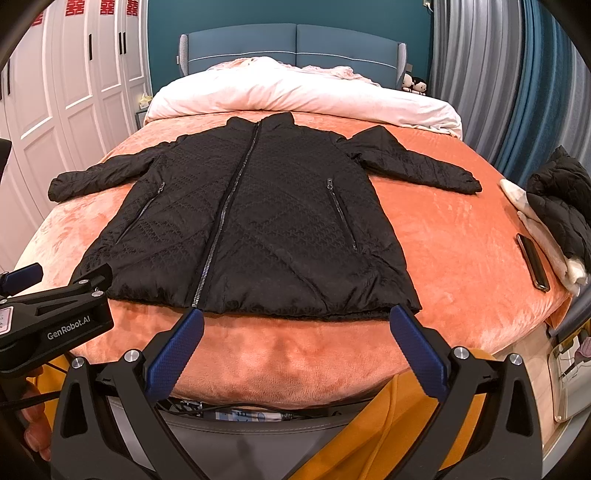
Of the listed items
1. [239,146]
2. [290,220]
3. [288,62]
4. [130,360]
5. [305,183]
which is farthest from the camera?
[288,62]

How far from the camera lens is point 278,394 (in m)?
0.186

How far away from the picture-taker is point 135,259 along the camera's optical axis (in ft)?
0.875

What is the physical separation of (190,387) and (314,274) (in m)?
0.193

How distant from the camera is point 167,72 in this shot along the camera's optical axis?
56.53 inches

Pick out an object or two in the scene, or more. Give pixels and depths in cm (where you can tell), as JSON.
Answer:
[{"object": "phone", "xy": [534, 262]}, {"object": "white duvet", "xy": [296, 92], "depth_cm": 85.2}]

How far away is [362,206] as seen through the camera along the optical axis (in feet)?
1.242

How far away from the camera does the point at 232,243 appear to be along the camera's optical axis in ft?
1.002

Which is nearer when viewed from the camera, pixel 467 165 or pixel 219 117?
pixel 467 165

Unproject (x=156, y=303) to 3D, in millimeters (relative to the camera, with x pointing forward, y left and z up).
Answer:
(242, 175, -79)

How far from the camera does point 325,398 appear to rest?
190 mm

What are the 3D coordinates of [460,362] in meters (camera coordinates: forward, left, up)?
(0.058, -0.062, -0.046)

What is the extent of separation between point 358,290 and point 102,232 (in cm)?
43.8

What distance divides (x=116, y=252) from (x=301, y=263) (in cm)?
28.6

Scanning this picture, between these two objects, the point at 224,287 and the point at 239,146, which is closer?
the point at 224,287

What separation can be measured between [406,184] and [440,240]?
0.186 m

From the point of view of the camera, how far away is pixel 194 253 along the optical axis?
0.945ft

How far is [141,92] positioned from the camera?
4.673ft
